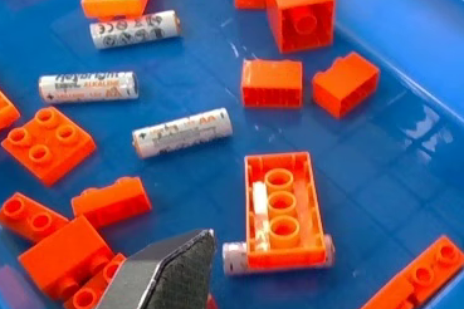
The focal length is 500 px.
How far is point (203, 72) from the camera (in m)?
0.265
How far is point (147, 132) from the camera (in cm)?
22.9
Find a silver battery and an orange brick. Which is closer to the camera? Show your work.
Silver battery: at (127, 32), depth ≈ 26.8 cm
Orange brick: at (49, 145), depth ≈ 22.8 cm
Comparison: 22.8 < 26.8
Closer: orange brick
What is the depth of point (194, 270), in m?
0.088
